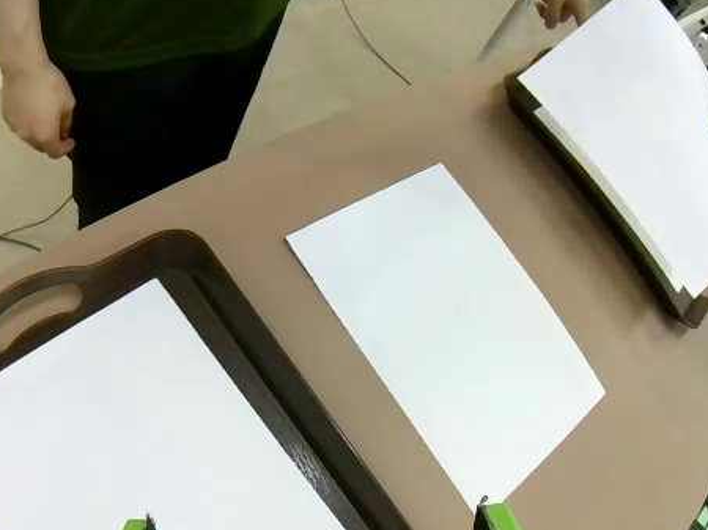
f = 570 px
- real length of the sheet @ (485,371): 0.294 metres.
